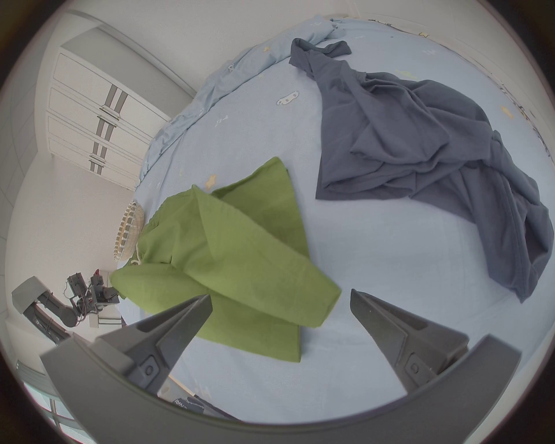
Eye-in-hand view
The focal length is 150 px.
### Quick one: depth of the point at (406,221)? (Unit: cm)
~11.4 cm

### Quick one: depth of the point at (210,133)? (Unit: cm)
~39.2 cm

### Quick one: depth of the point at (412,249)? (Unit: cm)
~10.6 cm

